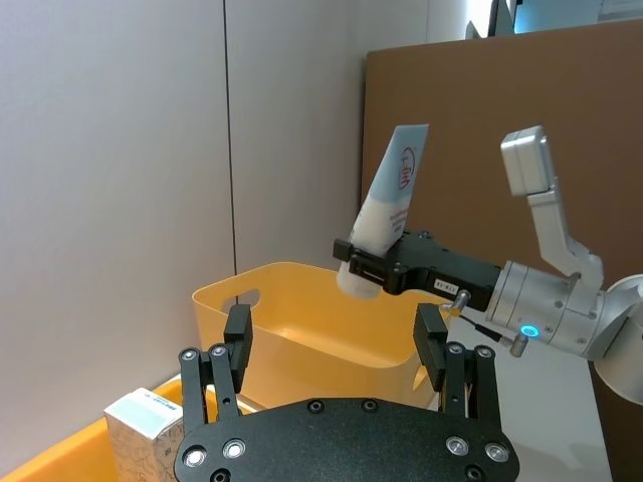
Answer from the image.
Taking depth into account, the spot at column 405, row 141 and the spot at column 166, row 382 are 44 cm apart.
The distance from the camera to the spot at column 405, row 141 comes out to 33 cm.
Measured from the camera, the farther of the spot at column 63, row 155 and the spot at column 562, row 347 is the spot at column 63, row 155.
